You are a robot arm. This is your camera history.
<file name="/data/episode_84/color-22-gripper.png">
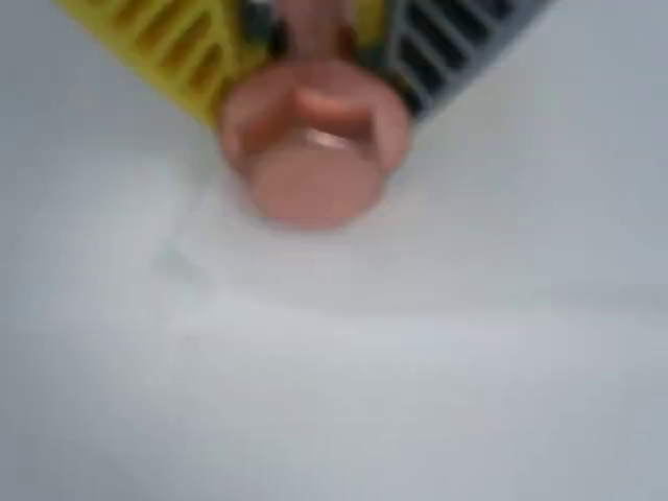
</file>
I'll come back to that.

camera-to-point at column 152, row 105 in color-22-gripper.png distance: 11.4 cm
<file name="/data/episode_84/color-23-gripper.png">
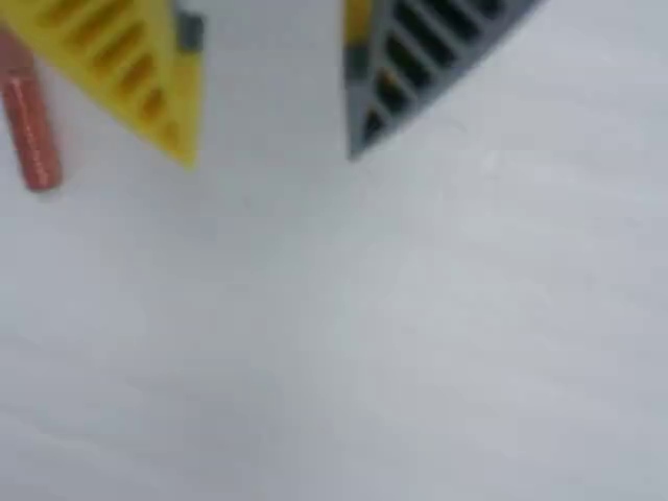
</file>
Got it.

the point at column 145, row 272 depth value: 20.3 cm
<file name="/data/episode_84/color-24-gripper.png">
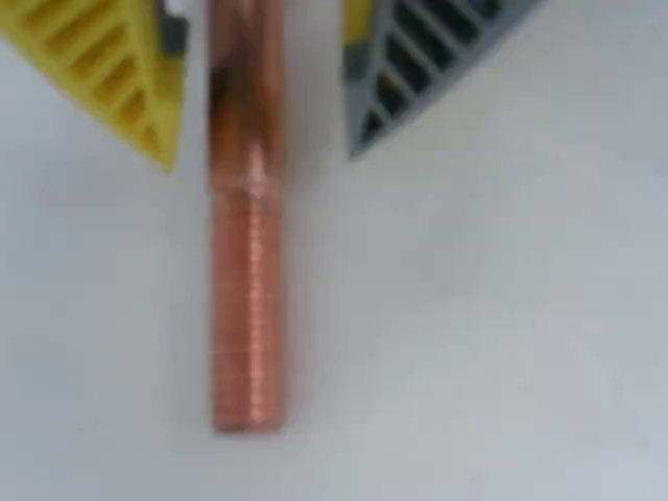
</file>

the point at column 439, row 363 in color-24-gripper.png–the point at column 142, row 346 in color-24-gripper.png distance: 8.8 cm
